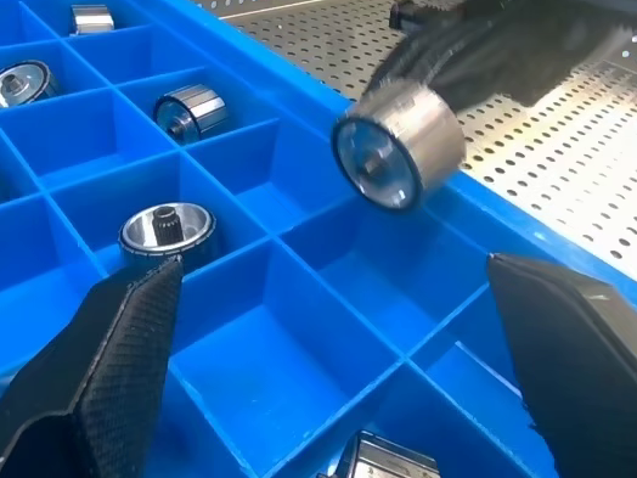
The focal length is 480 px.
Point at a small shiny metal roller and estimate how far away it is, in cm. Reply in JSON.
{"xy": [91, 17], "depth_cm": 26.8}
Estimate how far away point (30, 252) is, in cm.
16.3
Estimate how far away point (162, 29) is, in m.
0.258
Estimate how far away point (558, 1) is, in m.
0.157
